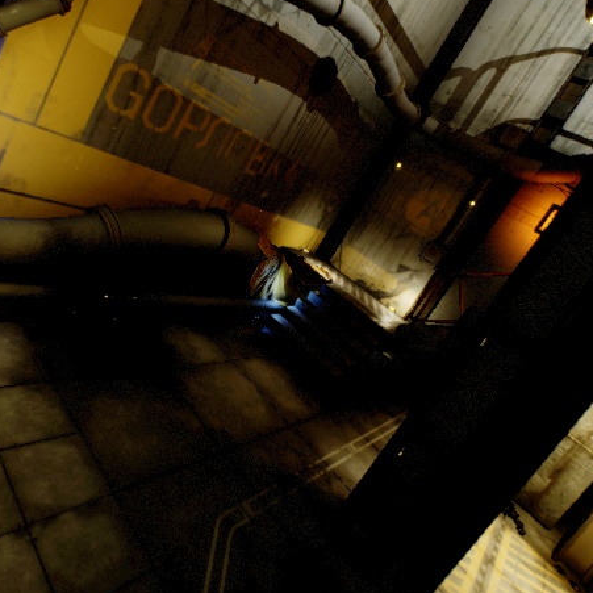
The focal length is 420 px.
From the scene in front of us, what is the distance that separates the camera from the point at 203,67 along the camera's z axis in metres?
6.80

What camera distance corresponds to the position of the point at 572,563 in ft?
24.7

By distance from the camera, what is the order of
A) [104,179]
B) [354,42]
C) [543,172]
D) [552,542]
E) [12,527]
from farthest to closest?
[543,172]
[552,542]
[354,42]
[104,179]
[12,527]

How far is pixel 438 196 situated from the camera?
1142 cm

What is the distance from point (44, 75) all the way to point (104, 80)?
0.82m

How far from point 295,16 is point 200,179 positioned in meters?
3.58

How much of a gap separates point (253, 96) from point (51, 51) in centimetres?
366

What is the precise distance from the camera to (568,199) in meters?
4.23

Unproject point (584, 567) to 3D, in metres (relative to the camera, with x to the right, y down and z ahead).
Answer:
(4.66, 4.33, 7.43)

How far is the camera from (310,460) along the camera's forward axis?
6.13 meters

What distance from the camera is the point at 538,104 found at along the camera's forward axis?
1018cm

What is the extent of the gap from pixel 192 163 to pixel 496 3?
31.5 ft

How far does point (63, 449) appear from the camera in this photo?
413cm

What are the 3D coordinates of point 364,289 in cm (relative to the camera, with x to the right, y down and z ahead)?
(199, -25, 1242)

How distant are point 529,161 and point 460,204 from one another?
188 cm

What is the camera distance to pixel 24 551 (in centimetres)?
326

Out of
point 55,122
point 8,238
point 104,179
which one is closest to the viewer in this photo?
point 8,238

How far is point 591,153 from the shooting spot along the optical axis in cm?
961

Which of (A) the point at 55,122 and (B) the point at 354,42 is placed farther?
(B) the point at 354,42

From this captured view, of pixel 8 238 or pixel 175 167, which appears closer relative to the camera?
pixel 8 238

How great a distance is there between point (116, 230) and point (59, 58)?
7.96 feet

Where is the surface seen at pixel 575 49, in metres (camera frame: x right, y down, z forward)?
(6.76, -6.03, 9.78)

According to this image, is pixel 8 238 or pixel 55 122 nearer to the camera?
pixel 8 238
